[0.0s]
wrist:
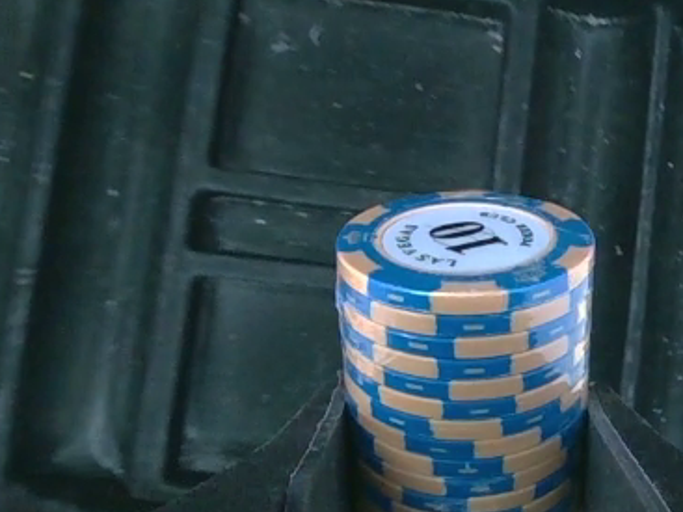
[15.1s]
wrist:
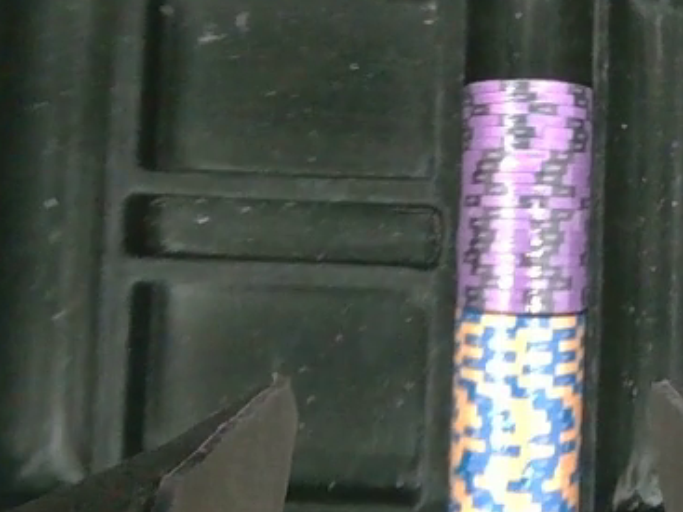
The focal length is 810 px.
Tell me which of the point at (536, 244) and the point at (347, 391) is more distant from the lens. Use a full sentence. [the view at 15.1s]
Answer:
Of the point at (536, 244) and the point at (347, 391), the one farther from the camera is the point at (347, 391).
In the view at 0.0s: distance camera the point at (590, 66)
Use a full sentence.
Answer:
Measured from the camera, the point at (590, 66) is 10.7in away.
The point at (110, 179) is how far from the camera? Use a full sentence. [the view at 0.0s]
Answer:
The point at (110, 179) sits 11.3in from the camera.
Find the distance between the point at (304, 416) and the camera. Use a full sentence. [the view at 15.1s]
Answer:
The distance between the lens and the point at (304, 416) is 11.0in.
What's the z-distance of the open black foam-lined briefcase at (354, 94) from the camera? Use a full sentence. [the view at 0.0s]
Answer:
The camera depth at the open black foam-lined briefcase at (354, 94) is 11.2in.
